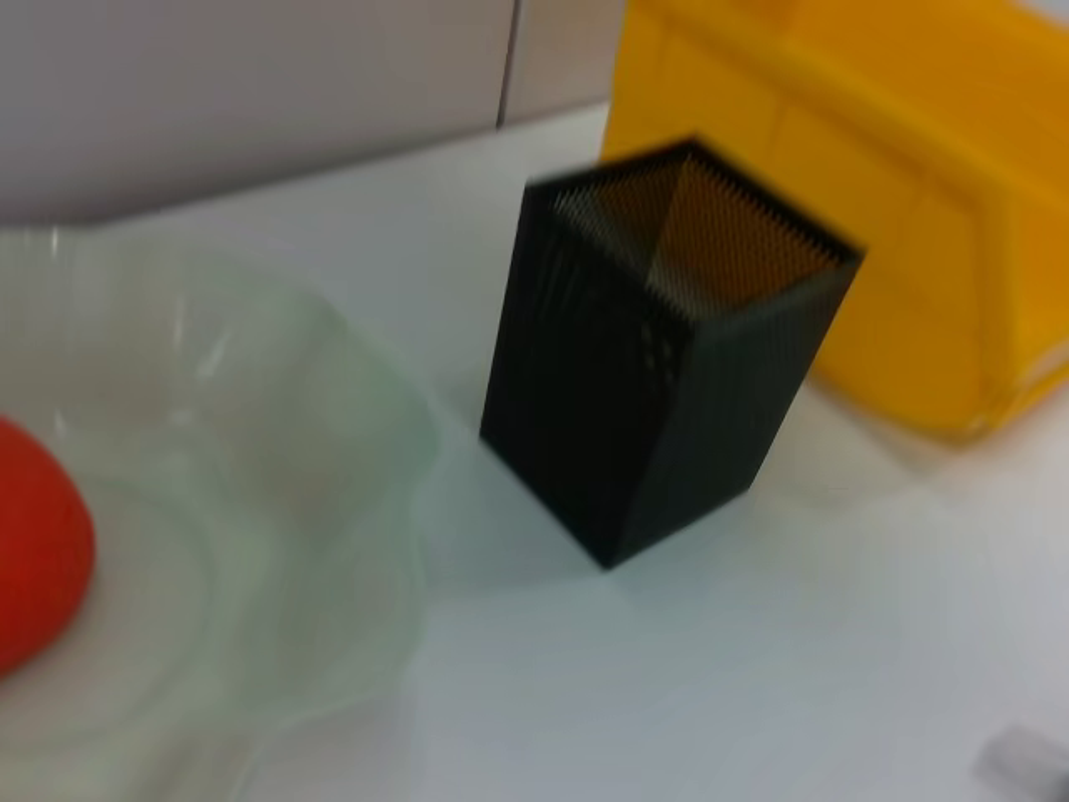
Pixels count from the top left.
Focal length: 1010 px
Edge to edge, the pen holder spans 10.2 cm.
Comparing the trash can and the orange, the more distant object is the trash can.
The pen holder appears at a camera distance of 27.3 cm.
